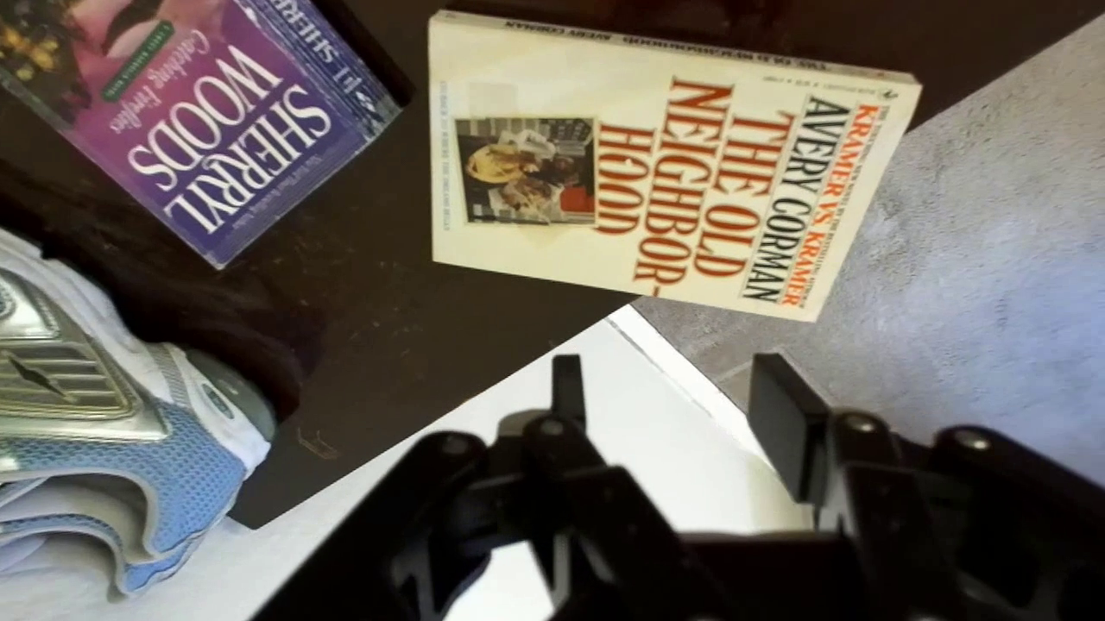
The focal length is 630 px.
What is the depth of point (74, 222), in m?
0.350
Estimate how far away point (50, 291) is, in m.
0.350
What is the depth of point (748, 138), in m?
0.237
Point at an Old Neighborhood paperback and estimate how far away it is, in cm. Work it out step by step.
Position in the image: (655, 180)
Opposite edges: (430, 137), (871, 200)
Size in the image = sqrt((871 - 430)^2 + (200 - 137)^2) = 445 px
Physical size: about 17.6 cm
Depth = focal length * physical size / size in the image = 630 * 17.6 / 445 = 24.9 cm
